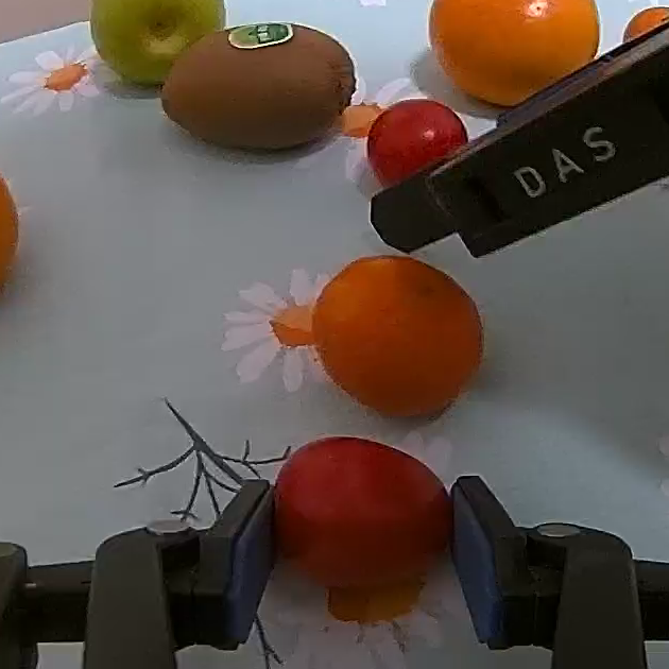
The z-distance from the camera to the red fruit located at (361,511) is 13 cm.
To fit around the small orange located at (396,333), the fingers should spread 4 cm.
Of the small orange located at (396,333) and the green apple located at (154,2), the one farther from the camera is the green apple.
